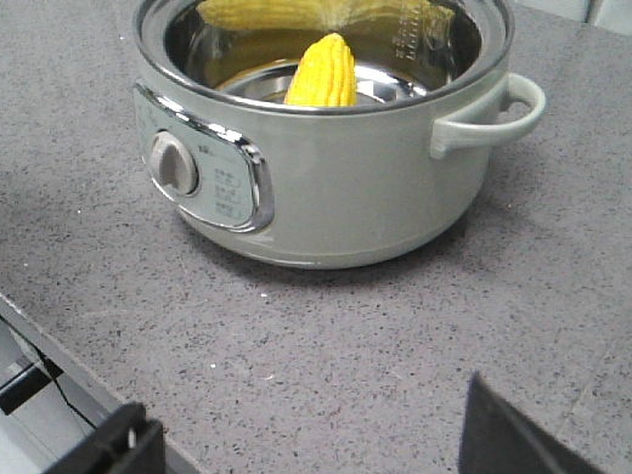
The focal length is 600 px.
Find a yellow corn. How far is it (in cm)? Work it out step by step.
Position in the image: (323, 73)
Edge pixels: (295, 70), (355, 70)
Apparent size = 355 - 295 = 60 px
True size: about 4.3 cm
Depth = focal length * true size / apparent size = 600 * 4.3 / 60 = 43.0 cm
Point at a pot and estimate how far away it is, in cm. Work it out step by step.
Position in the image: (338, 181)
Edge pixels: (140, 134), (525, 134)
Apparent size = 525 - 140 = 385 px
True size: about 22.8 cm
Depth = focal length * true size / apparent size = 600 * 22.8 / 385 = 35.5 cm
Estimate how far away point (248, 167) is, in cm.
32.6
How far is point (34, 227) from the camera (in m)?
0.447
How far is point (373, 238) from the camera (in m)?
0.370
